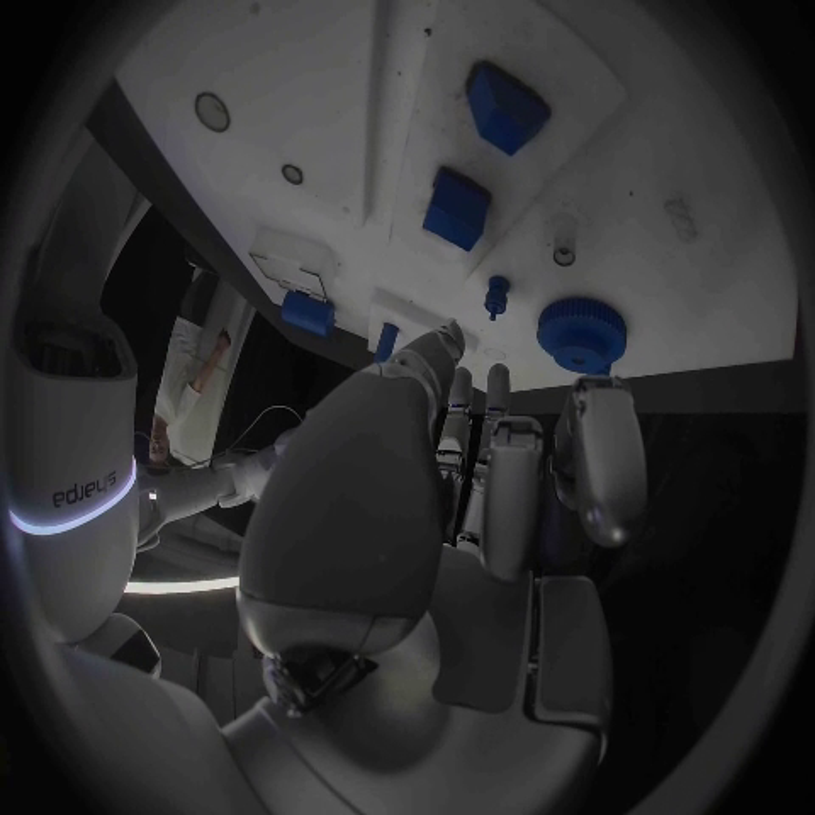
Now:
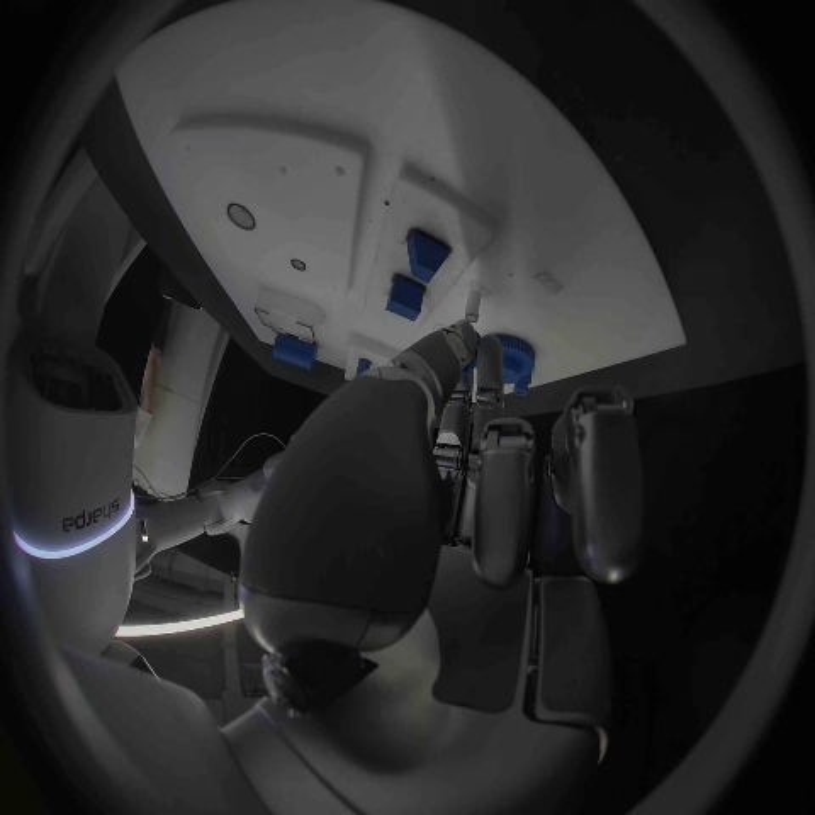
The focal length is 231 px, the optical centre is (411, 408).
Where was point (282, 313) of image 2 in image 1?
[283, 258]
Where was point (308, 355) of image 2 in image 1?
[322, 318]
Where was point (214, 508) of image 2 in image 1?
[227, 481]
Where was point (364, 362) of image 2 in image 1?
[389, 328]
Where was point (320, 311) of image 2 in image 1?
[332, 256]
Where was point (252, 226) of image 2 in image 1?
[226, 124]
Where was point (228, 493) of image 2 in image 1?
[240, 466]
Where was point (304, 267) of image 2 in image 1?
[301, 177]
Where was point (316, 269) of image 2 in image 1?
[318, 180]
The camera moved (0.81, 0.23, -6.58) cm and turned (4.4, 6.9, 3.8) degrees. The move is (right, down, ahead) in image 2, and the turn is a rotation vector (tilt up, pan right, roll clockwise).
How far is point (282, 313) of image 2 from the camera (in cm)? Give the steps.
In image 1: (283, 258)
Lens distortion: too large to triangulate
Estimated depth ≈ 20.8 cm
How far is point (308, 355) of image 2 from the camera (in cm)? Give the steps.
In image 1: (322, 318)
Lens distortion: too large to triangulate
Estimated depth ≈ 30.8 cm
